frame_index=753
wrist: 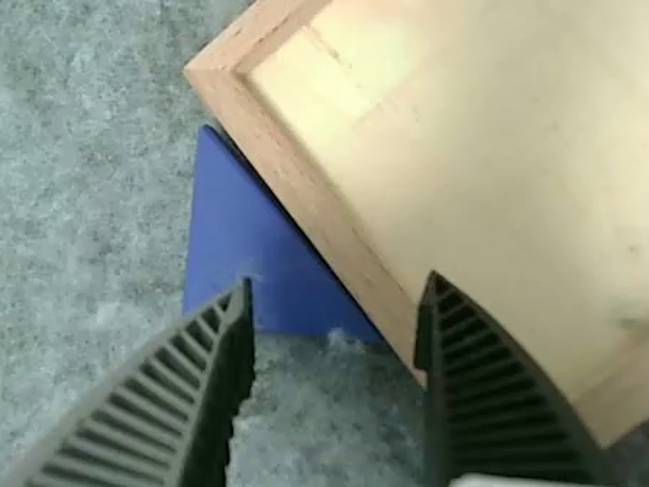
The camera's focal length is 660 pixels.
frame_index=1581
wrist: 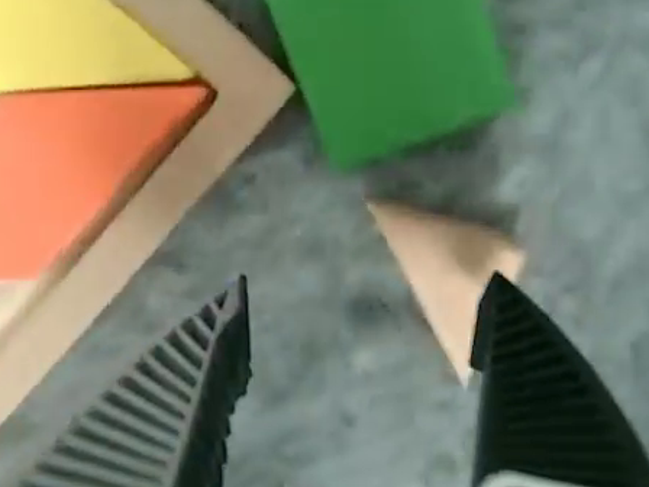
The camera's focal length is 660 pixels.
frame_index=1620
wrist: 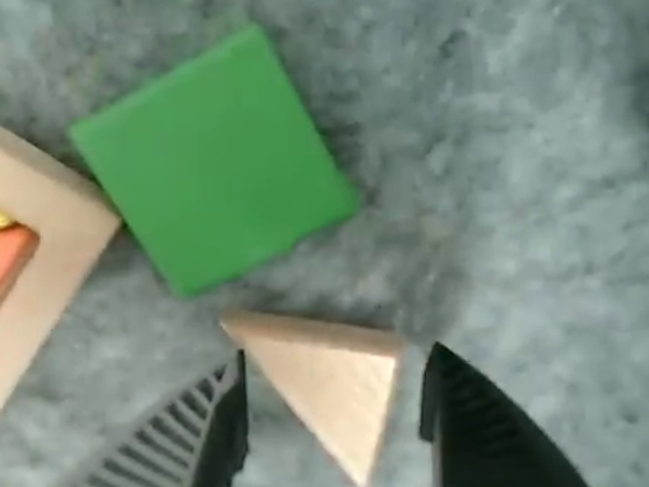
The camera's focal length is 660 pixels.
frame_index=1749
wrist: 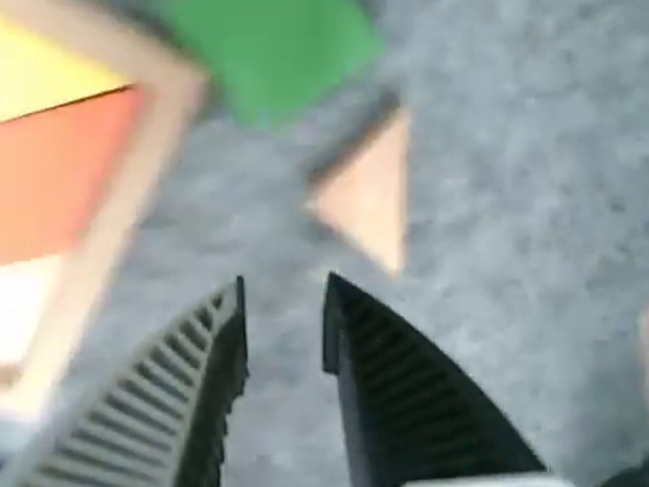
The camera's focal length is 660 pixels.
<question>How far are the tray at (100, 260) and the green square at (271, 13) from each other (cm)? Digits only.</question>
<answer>8</answer>
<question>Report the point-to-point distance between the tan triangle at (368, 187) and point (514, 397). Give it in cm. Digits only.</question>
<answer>10</answer>
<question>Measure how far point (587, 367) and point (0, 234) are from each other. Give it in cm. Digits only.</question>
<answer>17</answer>
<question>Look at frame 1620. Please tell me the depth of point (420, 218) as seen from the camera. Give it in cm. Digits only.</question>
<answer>12</answer>
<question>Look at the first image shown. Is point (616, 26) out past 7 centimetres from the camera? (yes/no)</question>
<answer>Yes</answer>
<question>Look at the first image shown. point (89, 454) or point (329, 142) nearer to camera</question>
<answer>point (89, 454)</answer>
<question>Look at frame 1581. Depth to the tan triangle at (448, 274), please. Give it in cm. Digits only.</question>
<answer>14</answer>
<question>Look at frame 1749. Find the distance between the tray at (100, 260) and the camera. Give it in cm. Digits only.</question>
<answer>17</answer>
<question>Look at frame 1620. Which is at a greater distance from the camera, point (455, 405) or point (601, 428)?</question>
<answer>point (601, 428)</answer>
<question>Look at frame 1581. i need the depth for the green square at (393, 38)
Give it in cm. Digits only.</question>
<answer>11</answer>
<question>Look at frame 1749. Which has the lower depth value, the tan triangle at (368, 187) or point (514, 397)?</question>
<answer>tan triangle at (368, 187)</answer>
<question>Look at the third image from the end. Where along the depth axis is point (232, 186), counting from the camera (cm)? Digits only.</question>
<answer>13</answer>
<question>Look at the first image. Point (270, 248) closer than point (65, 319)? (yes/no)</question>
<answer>Yes</answer>
